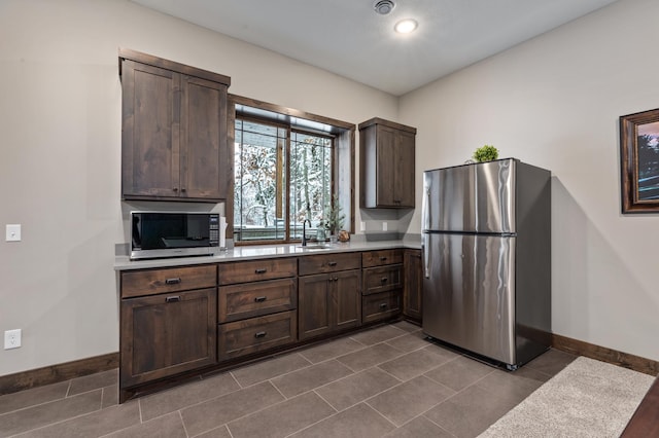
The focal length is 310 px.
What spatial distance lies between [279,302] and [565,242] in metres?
2.75

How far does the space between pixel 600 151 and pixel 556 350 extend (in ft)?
6.14

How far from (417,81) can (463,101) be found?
0.72m

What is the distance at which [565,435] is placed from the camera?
1800 millimetres

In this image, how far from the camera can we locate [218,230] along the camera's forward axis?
270cm

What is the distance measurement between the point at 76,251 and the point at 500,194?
3458 millimetres

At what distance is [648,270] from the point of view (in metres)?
2.50

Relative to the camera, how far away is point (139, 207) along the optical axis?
2680 millimetres

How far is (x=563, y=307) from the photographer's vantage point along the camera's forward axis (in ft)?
9.73

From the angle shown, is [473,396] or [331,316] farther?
[331,316]

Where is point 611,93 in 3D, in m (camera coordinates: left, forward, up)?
(-2.43, 2.70, 1.09)

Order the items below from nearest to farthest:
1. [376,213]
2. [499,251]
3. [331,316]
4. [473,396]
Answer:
[473,396] → [499,251] → [331,316] → [376,213]

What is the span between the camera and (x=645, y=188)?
2.51 m

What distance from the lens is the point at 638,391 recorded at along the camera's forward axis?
2.24 m

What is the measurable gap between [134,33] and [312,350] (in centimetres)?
323

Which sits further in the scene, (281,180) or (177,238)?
(281,180)

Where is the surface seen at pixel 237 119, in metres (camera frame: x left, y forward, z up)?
(1.01, 3.44, 1.09)

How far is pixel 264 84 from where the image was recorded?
339 cm

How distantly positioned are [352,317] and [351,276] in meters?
0.44

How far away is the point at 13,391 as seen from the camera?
7.23ft

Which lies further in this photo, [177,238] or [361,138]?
[361,138]

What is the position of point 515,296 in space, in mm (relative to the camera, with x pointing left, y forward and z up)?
(-1535, 2580, -642)

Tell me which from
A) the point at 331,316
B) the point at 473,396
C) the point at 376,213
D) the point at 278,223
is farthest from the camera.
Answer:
the point at 376,213
